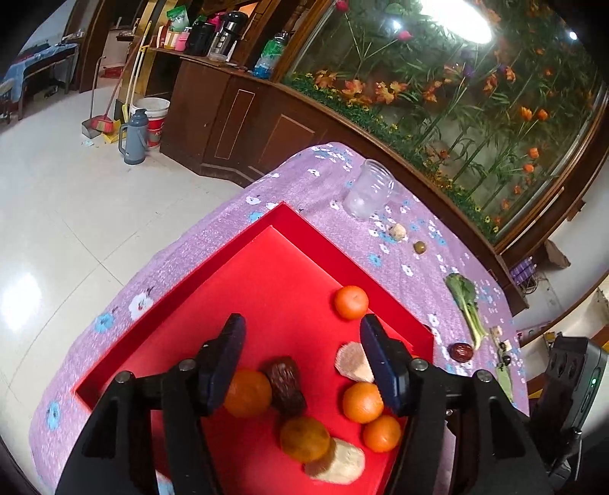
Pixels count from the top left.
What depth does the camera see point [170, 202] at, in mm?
approximately 1148 millimetres
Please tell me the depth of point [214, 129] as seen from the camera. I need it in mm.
approximately 1175 millimetres
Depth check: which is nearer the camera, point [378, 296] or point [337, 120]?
point [378, 296]
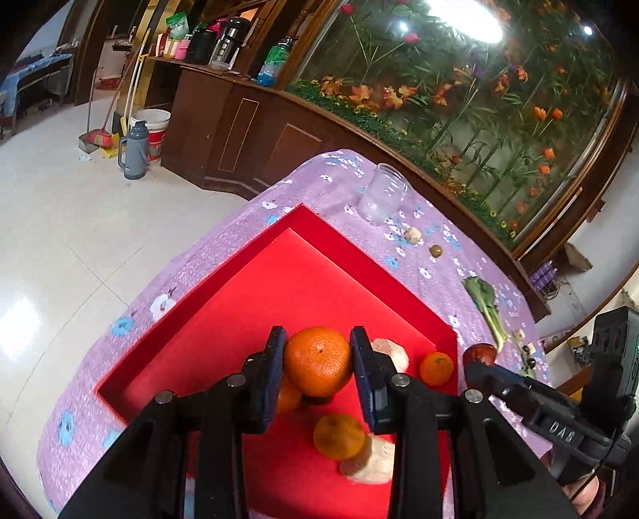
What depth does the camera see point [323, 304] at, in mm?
approximately 217 millimetres
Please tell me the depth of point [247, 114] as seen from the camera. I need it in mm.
approximately 1126 millimetres
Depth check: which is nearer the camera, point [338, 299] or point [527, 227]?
point [338, 299]
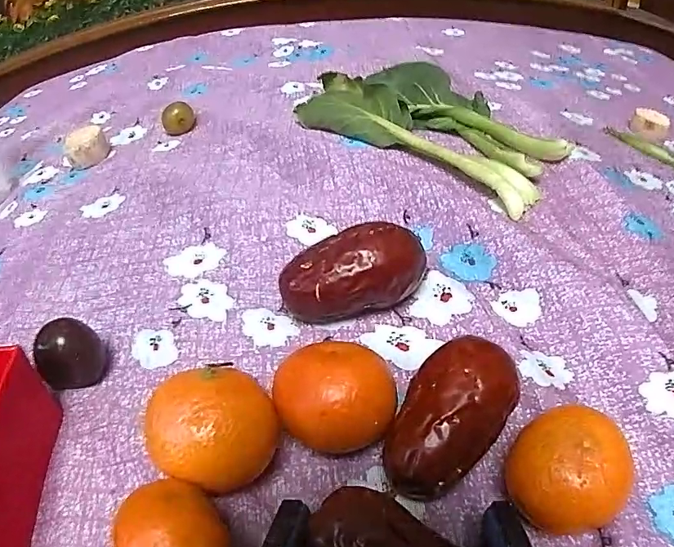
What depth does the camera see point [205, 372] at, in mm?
approximately 126 millimetres
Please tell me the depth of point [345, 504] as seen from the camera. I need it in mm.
approximately 103 millimetres
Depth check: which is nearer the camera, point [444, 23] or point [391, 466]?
point [391, 466]
